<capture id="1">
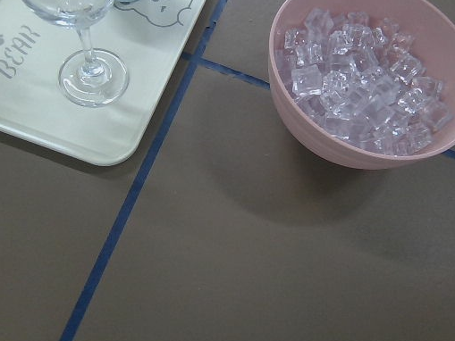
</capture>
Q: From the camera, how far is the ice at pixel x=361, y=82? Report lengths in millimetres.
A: 407 millimeters
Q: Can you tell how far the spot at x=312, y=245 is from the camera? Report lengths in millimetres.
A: 400 millimeters
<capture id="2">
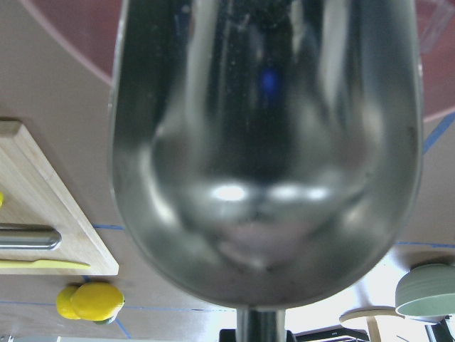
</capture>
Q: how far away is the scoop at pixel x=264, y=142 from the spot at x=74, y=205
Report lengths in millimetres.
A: 350 millimeters
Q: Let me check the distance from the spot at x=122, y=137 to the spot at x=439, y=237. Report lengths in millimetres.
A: 487 millimeters
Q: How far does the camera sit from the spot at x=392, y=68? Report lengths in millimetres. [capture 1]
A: 422 millimeters
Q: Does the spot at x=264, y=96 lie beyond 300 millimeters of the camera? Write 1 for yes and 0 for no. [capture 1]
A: 1
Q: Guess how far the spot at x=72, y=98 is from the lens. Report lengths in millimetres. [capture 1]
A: 420 millimeters
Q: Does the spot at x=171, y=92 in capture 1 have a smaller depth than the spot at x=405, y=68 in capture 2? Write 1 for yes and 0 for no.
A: 0
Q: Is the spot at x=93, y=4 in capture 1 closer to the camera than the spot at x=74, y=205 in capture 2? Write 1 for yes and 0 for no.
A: 1
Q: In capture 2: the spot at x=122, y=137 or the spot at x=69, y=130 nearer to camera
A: the spot at x=122, y=137
